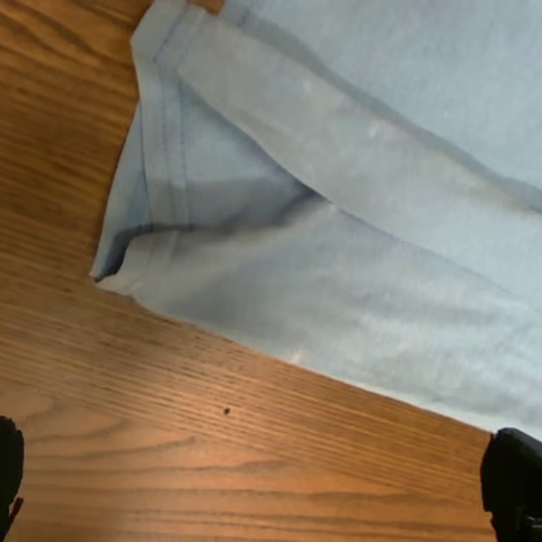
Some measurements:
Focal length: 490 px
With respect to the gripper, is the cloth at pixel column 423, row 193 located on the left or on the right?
right
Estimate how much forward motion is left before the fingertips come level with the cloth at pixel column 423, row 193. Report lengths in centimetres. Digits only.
11.6
